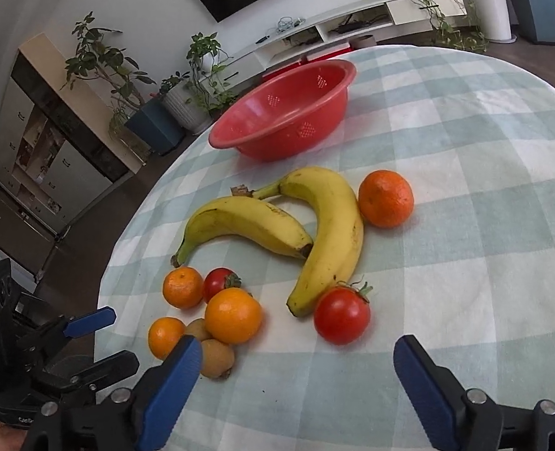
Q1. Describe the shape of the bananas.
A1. Long and curved

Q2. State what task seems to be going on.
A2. Probably picking up fruit with a gripper

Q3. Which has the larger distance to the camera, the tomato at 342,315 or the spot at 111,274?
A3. spot at 111,274

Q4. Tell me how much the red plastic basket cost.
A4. I can't tell what the basket cost from a photo.

